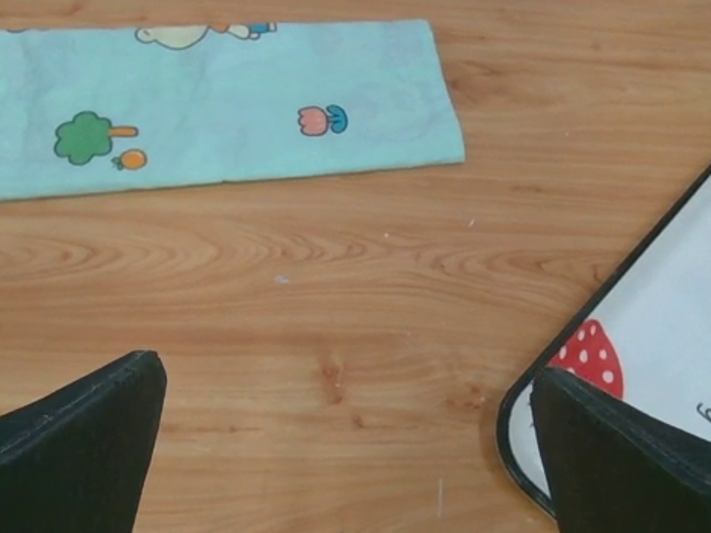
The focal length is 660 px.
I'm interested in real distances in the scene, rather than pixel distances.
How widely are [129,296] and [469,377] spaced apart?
0.229 m

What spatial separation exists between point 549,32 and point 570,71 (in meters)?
0.050

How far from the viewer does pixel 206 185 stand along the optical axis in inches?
18.94

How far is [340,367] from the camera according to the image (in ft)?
1.370

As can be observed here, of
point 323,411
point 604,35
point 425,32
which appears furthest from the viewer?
point 604,35

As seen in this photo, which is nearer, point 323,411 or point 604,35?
point 323,411

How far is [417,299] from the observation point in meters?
0.447

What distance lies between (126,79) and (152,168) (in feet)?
0.298

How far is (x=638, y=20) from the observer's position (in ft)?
2.020

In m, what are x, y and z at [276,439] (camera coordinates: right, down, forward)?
(-0.048, 0.105, 0.391)

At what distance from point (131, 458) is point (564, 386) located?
8.7 centimetres

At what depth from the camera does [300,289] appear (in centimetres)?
44.4

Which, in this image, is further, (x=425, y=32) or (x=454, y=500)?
(x=425, y=32)

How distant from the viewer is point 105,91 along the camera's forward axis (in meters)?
0.509

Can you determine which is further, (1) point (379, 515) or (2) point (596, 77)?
(2) point (596, 77)

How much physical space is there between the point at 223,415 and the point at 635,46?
485 mm

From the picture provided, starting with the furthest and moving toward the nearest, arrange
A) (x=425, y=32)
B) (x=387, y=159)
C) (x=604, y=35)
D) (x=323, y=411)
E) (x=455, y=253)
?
(x=604, y=35), (x=425, y=32), (x=387, y=159), (x=455, y=253), (x=323, y=411)

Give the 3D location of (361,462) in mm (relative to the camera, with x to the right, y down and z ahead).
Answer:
(4, 117, 388)

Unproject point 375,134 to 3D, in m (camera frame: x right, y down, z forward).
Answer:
(0.015, -0.102, 0.511)

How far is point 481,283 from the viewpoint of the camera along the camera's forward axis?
458mm

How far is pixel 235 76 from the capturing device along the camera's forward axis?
1.719 ft

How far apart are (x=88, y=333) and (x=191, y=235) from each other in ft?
0.317

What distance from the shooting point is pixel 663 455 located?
0.090 m
